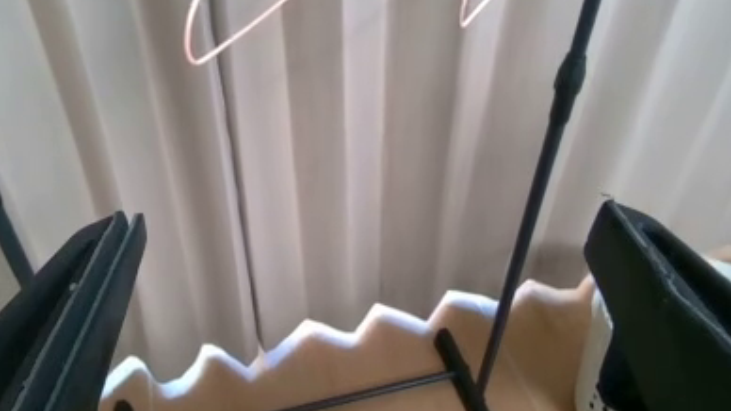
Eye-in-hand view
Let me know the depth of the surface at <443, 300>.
1.54 m
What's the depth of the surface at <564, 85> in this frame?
0.82 m
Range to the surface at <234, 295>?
1.21 m
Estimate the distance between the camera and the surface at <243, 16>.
0.88 m
